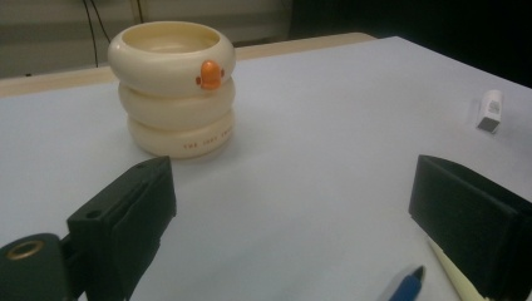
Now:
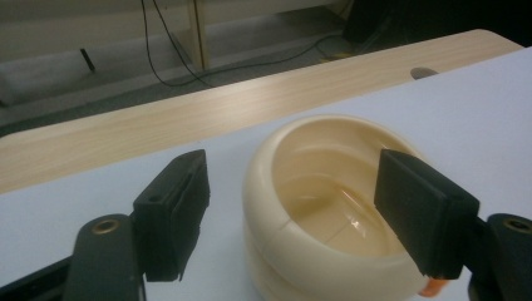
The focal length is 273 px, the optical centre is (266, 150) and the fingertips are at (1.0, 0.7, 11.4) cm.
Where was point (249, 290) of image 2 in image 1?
[131, 149]
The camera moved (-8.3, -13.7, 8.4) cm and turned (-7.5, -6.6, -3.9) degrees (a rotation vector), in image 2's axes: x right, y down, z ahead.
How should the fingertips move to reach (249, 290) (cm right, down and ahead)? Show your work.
Match in image 1: (131, 149)
Lens distortion: small
With the camera's turn undone = (131, 149) rotated by (7.5, 6.6, 3.9) degrees = (169, 106)
Disparity in y = 106 − 290 = -184 px
Pixels from centre = 106 − 150 = -44 px
Depth = (focal length × move down − pixels from centre × move ahead) ÷ disparity = (273 × (-13.7) − (-44) × 8.4) ÷ (-184) = (-3740.1 − (-369.6)) ÷ (-184) = -3370.5 ÷ (-184) = 18.3 cm
Right of the camera = (x − centre x) × depth ÷ focal length = (249 − 266) × 18.3 ÷ 273 = -1.1 cm
Down from the camera = (y − centre y) × depth ÷ focal length = (290 − 150) × 18.3 ÷ 273 = 9.4 cm
Offset = (right, down, depth) − fingertips = (-1.1, 9.4, 18.3) − (1.0, 0.7, 11.4) = (-2.1, 8.7, 6.9) cm
If I closed now, would that point be between the fingertips? no
